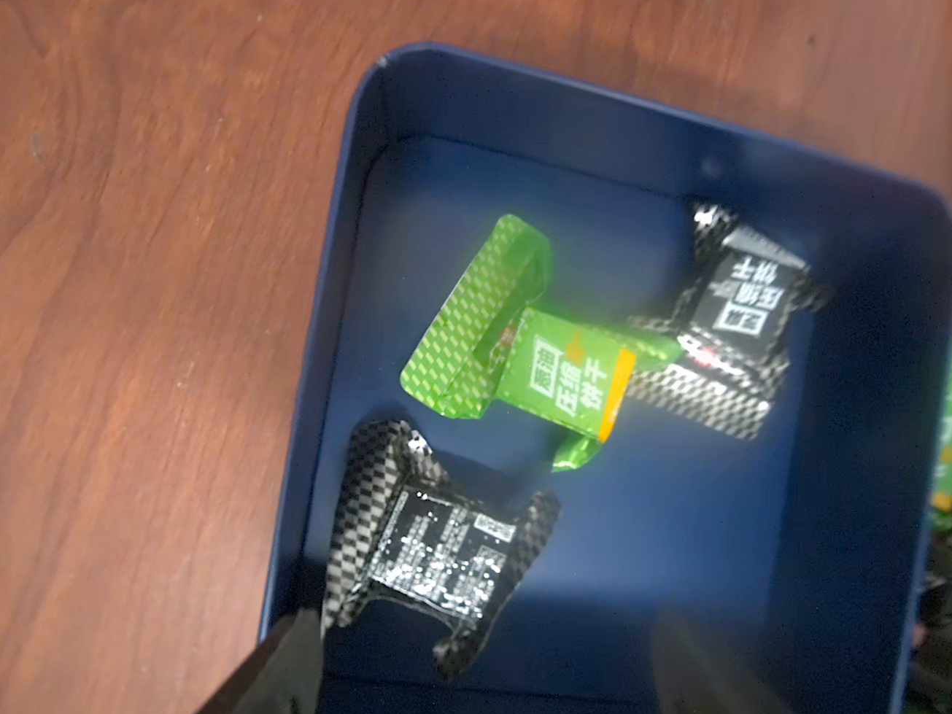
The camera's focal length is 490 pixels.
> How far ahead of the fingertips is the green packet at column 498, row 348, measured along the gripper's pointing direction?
The green packet at column 498, row 348: 9.2 cm.
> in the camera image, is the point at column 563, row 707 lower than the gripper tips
Yes.
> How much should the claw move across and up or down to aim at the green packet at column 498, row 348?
0.2 cm to the right and 0.9 cm up to line up with the green packet at column 498, row 348.
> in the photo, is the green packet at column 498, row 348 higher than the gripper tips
Yes.
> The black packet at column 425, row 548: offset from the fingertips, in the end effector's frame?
In gripper coordinates, the offset from the fingertips to the black packet at column 425, row 548 is 2.2 cm to the left, 4.0 cm down and 5.3 cm forward.
